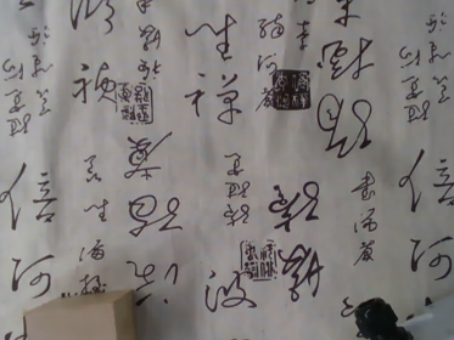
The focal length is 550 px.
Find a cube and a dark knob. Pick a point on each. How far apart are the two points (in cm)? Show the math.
Cube: at (82, 338), depth ≈ 36.0 cm
Dark knob: at (391, 339), depth ≈ 34.3 cm
Difference in the image plane ≈ 19.8 cm
Depth difference = 36.0 − 34.3 = 1.7 cm
Distance = √(difference in the image plane² + depth difference²) = √(19.8² + 1.7²) = 19.9 cm
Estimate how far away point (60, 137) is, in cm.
41.7
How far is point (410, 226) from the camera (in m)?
0.42
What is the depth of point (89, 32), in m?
0.42
